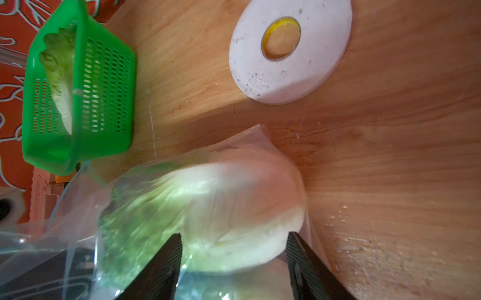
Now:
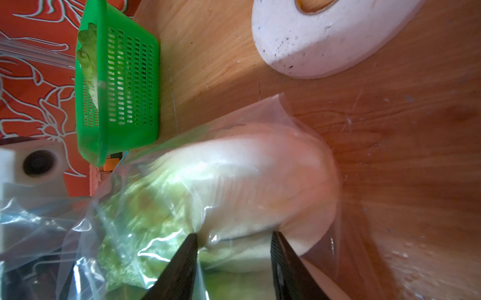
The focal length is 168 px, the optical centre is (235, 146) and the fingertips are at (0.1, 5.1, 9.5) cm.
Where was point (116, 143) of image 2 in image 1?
[87, 151]
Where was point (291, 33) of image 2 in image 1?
[258, 70]
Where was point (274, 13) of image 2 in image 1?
[246, 53]
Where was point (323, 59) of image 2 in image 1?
[280, 92]
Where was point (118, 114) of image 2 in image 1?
[92, 122]
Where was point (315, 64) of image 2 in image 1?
[275, 95]
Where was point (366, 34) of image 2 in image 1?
[306, 81]
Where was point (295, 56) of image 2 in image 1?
[261, 88]
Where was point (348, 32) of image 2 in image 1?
[296, 78]
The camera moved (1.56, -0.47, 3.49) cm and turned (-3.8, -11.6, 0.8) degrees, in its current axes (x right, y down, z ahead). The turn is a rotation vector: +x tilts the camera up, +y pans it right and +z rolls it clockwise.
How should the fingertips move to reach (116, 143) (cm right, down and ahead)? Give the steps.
In image 1: (87, 151)
Lens distortion: small
With the camera's turn undone = (87, 151) rotated by (3.8, 11.6, -0.8) degrees = (139, 141)
Parallax in x = 139 - 116 = 23 px
Pixels from centre = 139 - 235 = -96 px
Depth = (focal length * move right - pixels from centre * move ahead) / parallax = (168 * 1.56 - (-96) * 3.49) / 23 = (262.08 - (-335.04)) / 23 = 597.12 / 23 = 26.0 cm
Right of the camera = (x - centre x) * depth / focal length = (116 - 235) * 26.0 / 168 = -18.4 cm
Down from the camera = (y - centre y) * depth / focal length = (143 - 146) * 26.0 / 168 = -0.5 cm
From the fingertips = (right, down, depth) - fingertips = (-18.4, -0.5, 26.0) - (0.1, 5.1, 9.5) = (-18.5, -5.6, 16.5) cm
Would the fingertips close on that exact spot? no
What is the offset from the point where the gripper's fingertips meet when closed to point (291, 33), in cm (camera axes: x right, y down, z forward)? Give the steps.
In image 1: (258, 70)
Lens distortion: small
With the camera's turn undone = (258, 70) rotated by (3.8, 11.6, -0.8) degrees = (294, 51)
Parallax in y = 51 - 33 = 18 px
Pixels from centre = 51 - 146 = -95 px
Depth = (focal length * move down - pixels from centre * move ahead) / parallax = (168 * (-0.47) - (-95) * 3.49) / 18 = (-78.96 - (-331.55)) / 18 = 252.59 / 18 = 14.0 cm
Right of the camera ≈ 4.7 cm
Down from the camera ≈ -8.8 cm
From the fingertips = (right, down, depth) - fingertips = (4.7, -8.8, 14.0) - (0.1, 5.1, 9.5) = (4.6, -13.9, 4.5) cm
Would the fingertips close on that exact spot? no
